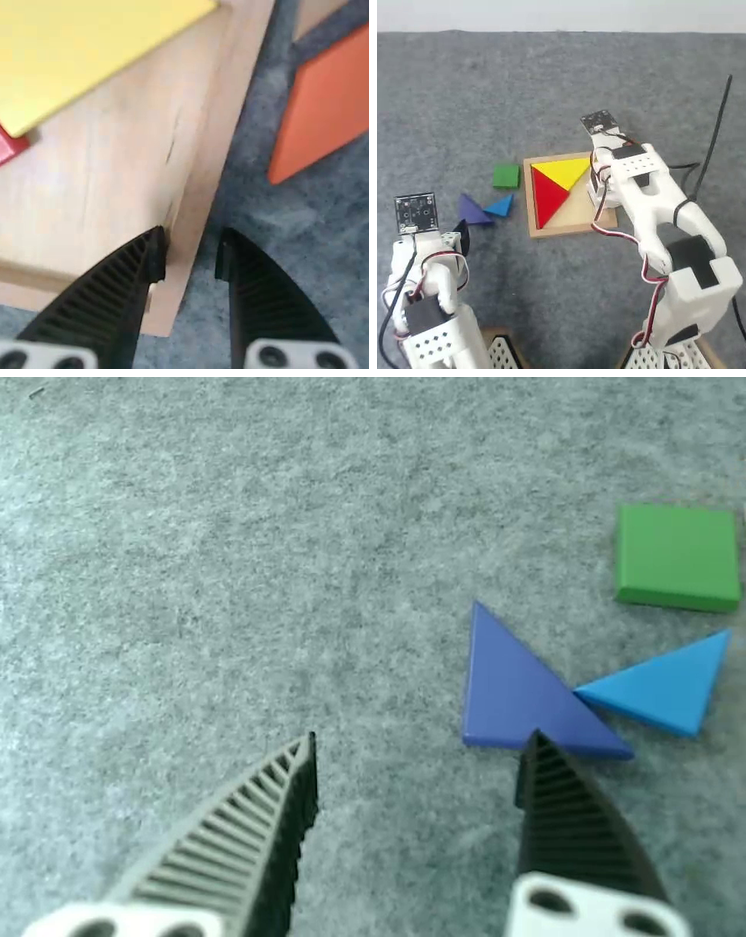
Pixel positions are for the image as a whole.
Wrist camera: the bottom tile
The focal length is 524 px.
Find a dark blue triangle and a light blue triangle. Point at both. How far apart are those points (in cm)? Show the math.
Dark blue triangle: at (514, 693), depth ~ 14.0 cm
Light blue triangle: at (666, 685), depth ~ 13.5 cm
Difference in the image plane ~ 3.7 cm
Depth difference = 14.0 - 13.5 = 0.5 cm
Distance = sqrt(difference in the image plane**2 + depth difference**2) = sqrt(3.7**2 + 0.5**2) = 3.7 cm
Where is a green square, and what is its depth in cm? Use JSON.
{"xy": [680, 554], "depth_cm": 14.8}
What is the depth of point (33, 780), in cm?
17.2
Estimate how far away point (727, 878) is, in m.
0.133
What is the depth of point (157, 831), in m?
0.159
